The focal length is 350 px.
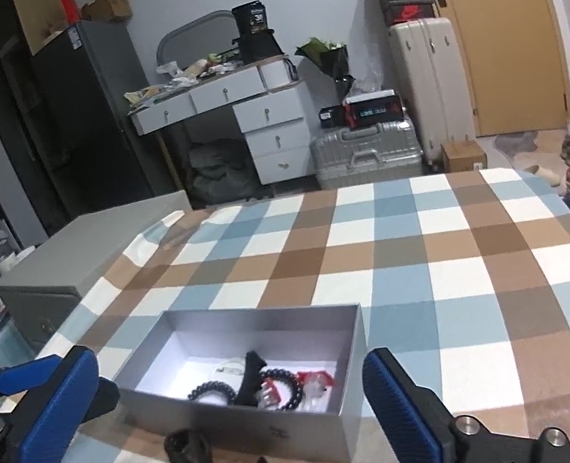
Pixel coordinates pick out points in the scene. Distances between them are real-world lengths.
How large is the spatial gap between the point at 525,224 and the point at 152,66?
2.38m

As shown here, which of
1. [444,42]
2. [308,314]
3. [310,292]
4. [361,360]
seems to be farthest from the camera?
[444,42]

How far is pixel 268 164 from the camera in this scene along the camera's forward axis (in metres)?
1.85

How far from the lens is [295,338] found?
0.28m

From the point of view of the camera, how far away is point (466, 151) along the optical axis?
1.35 metres

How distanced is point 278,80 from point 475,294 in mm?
1585

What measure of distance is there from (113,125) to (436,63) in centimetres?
177.2

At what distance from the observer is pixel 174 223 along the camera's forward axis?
659 mm

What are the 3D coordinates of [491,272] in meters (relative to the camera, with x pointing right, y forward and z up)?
(0.217, 0.320, -0.038)

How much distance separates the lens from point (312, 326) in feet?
0.89

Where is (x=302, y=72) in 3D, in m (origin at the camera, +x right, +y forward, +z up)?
(0.124, 1.918, 0.928)

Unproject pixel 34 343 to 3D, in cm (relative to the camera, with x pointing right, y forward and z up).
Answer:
(-62.4, 68.9, -27.9)

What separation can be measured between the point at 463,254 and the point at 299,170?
1.51 m

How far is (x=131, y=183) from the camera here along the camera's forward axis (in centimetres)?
204.3

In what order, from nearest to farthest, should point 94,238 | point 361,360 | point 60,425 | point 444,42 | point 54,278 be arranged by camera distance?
1. point 60,425
2. point 361,360
3. point 54,278
4. point 94,238
5. point 444,42

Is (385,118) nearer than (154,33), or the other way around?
(385,118)

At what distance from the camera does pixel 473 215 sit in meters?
0.42

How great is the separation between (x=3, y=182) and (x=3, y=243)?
1.47m

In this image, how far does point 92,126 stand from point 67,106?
25.1cm

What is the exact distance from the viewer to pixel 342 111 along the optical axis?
60.25 inches

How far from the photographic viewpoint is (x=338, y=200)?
582mm

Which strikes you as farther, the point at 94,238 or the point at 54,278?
the point at 94,238

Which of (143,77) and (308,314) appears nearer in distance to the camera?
(308,314)
